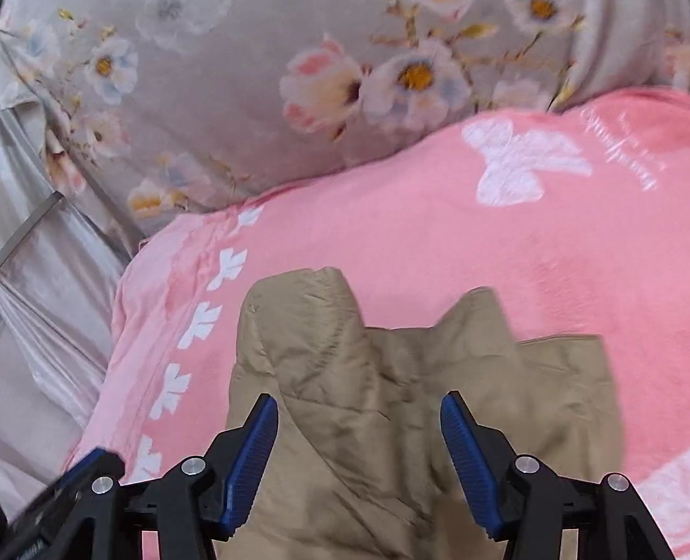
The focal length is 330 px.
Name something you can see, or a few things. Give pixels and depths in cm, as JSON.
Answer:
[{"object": "pink blanket", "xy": [543, 257], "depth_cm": 35.4}]

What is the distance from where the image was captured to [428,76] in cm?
54.6

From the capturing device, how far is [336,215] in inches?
24.57

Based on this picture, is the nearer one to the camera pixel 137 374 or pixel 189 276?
pixel 137 374

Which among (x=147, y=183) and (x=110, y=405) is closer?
(x=110, y=405)

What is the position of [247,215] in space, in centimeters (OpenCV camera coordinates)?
(-24.3, -16.6, 79.9)

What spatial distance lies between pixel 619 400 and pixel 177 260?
869 mm

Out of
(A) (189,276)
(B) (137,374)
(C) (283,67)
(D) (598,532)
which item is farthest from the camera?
(A) (189,276)

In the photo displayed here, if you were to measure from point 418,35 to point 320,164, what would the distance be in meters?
0.368

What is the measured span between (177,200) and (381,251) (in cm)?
65.2

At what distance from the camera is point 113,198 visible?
2.502 feet

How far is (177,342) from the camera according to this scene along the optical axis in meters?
0.614

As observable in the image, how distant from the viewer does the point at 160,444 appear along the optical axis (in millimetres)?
431

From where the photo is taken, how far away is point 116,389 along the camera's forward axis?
0.616m

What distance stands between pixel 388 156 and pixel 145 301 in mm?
687

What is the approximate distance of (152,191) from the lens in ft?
2.588

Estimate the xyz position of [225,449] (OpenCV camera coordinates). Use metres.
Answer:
(-0.033, 0.045, 0.078)

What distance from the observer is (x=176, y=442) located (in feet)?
1.382
